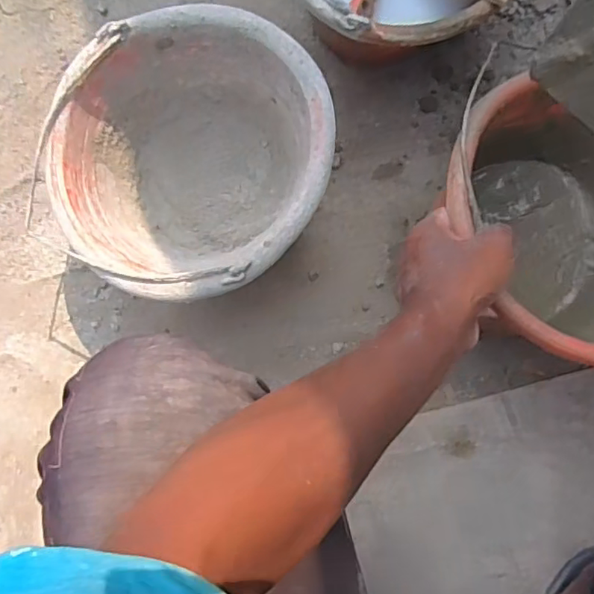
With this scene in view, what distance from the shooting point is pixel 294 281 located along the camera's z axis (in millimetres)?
625

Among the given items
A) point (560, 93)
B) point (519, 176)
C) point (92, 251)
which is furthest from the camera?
point (519, 176)

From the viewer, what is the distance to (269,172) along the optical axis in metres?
0.619

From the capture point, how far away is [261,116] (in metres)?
0.594

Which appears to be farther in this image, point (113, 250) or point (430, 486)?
point (430, 486)

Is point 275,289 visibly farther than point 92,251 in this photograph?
Yes

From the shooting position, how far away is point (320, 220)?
63.1 cm

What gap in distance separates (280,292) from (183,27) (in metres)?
0.283

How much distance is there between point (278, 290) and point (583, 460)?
36.6 centimetres

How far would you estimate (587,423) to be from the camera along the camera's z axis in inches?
23.71

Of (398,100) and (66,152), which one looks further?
(398,100)

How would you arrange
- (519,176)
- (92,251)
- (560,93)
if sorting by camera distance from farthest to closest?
(519,176) > (92,251) > (560,93)

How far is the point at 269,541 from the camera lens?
238 mm

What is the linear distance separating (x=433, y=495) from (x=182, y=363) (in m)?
0.406

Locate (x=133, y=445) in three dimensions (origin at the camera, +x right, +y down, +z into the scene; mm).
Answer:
(-84, 76, 282)

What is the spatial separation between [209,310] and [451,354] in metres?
0.334

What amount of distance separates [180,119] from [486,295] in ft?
1.273

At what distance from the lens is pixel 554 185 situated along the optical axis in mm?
572

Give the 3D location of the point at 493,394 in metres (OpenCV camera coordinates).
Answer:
(0.210, 0.104, 0.610)

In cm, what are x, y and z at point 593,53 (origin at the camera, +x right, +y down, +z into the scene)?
(16.9, -13.9, 32.7)

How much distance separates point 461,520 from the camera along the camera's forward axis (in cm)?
60.0

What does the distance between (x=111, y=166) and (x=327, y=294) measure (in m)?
0.268

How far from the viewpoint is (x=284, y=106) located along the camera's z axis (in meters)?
0.533
